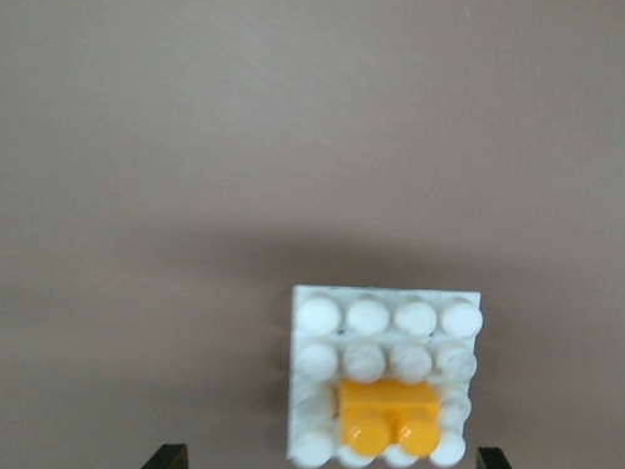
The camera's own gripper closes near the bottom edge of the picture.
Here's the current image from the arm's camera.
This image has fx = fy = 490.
- Left or right: which way must the jaws travel to line up with the yellow block?
- right
- The yellow block — how far ahead of the fingertips along the approach axis?
- 0.140m
